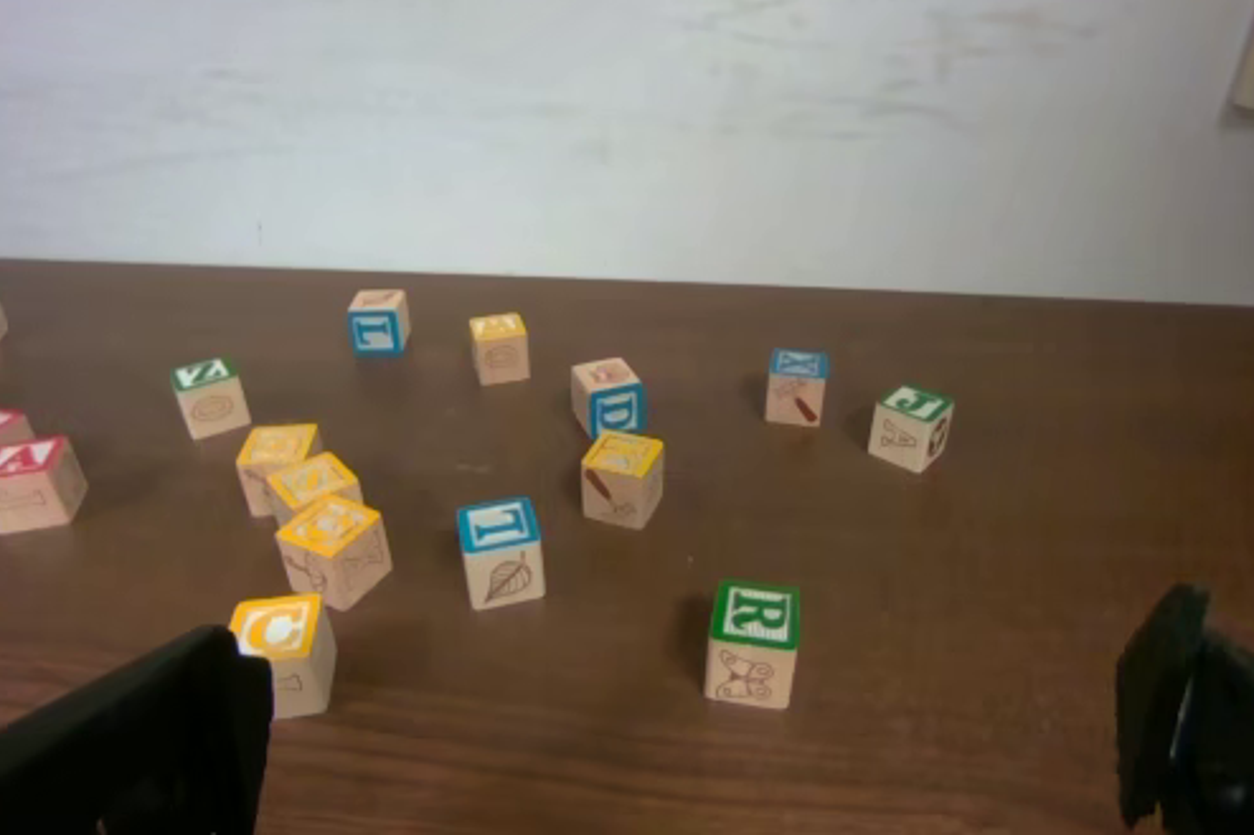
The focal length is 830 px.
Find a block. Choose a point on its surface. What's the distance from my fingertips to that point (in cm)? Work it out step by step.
Where the fingertips would meet: pixel (648, 678), depth ≈ 9.5 cm
Block: pixel (283, 623), depth ≈ 28.7 cm
Ahead = object depth − fingertip depth = 28.7 − 9.5 = 19.2 cm
Right of the fingertips ≈ -12.8 cm
Down from the fingertips ≈ 5.2 cm
Total distance = √(ahead² + right² + down²) = √(19.2² + (-12.8)² + 5.2²) = 23.7 cm
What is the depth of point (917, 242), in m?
0.617
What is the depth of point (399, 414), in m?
0.466
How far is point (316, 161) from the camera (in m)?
0.611
